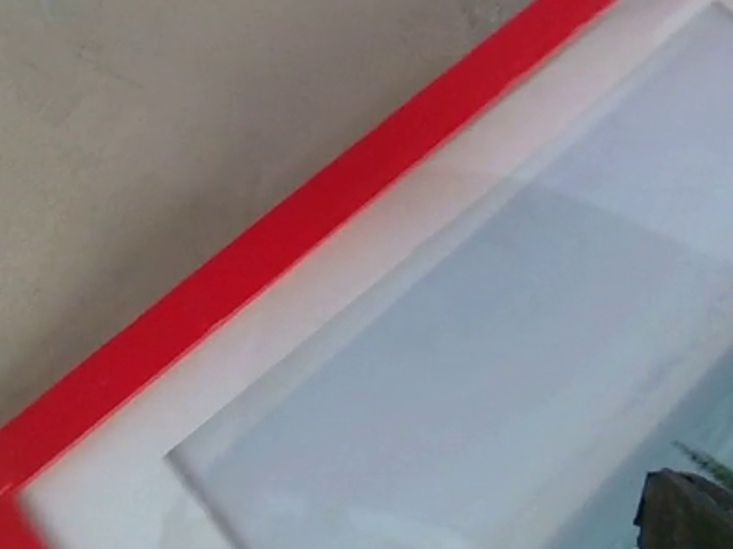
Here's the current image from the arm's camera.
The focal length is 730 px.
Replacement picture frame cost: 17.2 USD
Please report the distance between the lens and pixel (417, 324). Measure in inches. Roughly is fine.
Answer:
11 inches
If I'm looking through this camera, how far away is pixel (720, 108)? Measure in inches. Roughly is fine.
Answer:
13 inches
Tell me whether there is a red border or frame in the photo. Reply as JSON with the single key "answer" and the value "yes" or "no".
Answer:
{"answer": "yes"}
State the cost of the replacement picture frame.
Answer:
The replacement picture frame costs 17.2 USD.
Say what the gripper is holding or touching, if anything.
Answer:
Nothing that can be seen
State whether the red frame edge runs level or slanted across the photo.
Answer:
Slanted
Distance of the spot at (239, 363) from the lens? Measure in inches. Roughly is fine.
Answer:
11 inches
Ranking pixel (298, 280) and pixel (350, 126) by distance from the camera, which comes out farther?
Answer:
pixel (350, 126)
